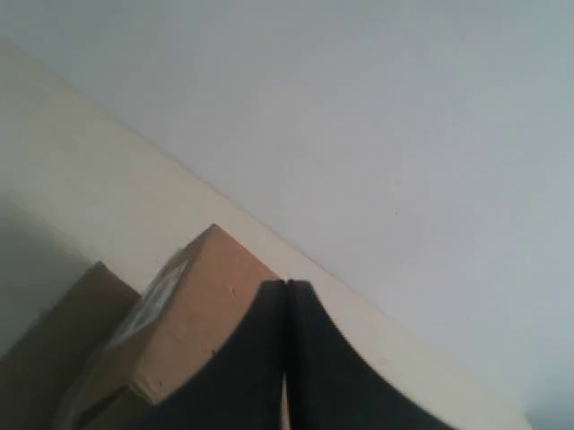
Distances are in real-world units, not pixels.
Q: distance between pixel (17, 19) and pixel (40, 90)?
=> roughly 10.6cm
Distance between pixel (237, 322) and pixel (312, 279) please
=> roughly 43.8cm
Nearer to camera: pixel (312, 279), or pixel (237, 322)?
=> pixel (237, 322)
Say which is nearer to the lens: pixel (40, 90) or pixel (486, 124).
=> pixel (40, 90)
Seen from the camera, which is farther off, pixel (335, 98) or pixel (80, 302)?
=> pixel (335, 98)
